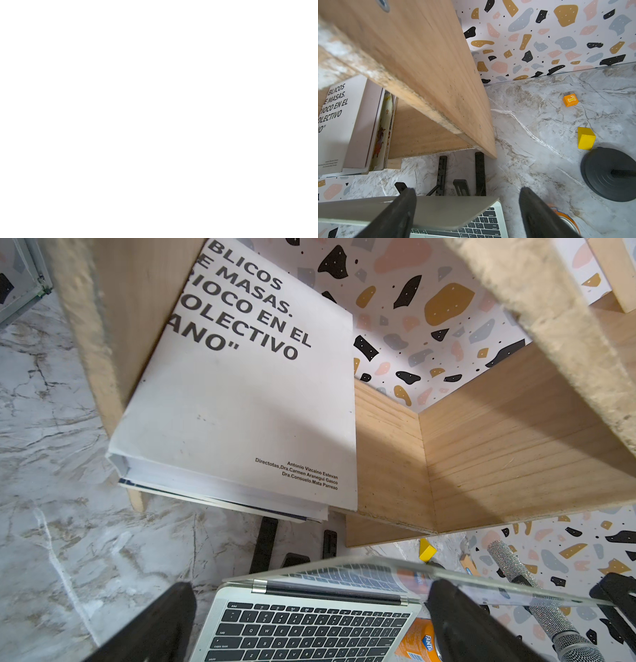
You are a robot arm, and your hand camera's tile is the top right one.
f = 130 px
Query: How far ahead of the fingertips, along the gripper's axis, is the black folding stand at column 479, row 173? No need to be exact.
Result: Around 0.24 metres
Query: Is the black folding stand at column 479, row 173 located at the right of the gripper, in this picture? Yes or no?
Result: Yes
